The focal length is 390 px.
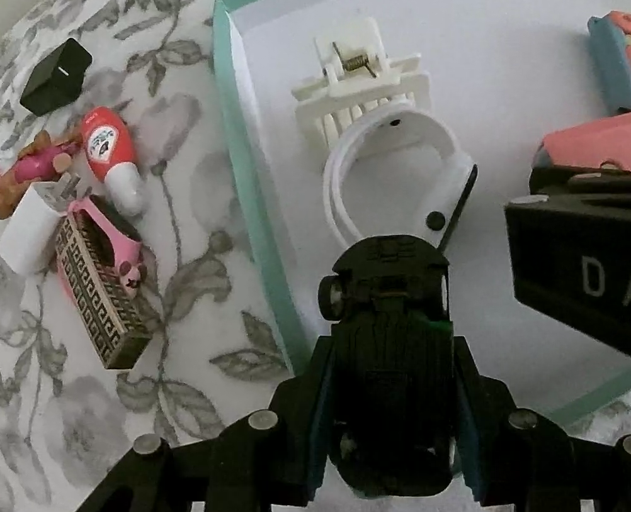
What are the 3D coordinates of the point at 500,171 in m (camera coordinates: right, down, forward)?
(0.074, -0.035, 0.141)

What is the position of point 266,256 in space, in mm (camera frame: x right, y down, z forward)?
(-17, 0, 133)

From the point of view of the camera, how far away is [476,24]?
0.525 feet

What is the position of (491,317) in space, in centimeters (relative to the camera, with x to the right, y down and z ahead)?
(6.4, 2.3, 13.1)

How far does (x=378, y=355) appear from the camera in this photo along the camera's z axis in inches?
4.03

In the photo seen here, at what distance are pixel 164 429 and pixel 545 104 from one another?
8.98 inches

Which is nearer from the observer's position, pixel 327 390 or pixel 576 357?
pixel 327 390

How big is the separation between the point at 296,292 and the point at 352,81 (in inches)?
3.19

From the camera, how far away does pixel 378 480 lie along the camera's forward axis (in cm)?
9.8

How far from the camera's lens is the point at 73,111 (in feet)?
0.73

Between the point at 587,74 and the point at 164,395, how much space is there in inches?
9.98

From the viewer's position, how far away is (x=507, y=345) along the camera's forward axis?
0.13 m

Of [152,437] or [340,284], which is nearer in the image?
[152,437]

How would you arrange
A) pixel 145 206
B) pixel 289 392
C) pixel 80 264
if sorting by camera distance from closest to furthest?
pixel 289 392
pixel 80 264
pixel 145 206

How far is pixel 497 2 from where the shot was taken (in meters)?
0.16

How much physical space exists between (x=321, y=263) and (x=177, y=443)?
10.5 centimetres

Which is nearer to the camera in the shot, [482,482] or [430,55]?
[482,482]

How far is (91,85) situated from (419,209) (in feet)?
0.82

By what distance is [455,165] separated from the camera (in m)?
0.11

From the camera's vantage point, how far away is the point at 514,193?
0.453ft

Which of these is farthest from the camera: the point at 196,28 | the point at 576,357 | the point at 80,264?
the point at 196,28

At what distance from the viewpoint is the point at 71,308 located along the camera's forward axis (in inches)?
7.27

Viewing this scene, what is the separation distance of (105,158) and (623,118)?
234mm
